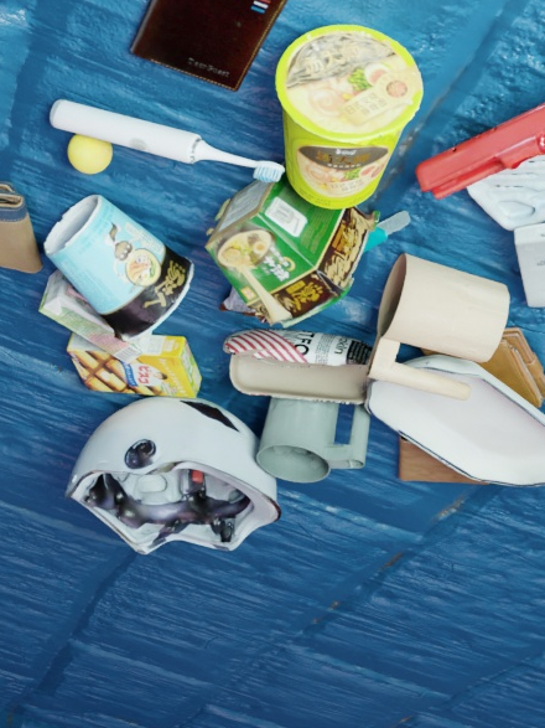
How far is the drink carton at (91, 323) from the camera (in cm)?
123.3
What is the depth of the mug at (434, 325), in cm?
108.6
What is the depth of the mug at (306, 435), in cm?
128.1
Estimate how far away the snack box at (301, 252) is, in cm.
103.3
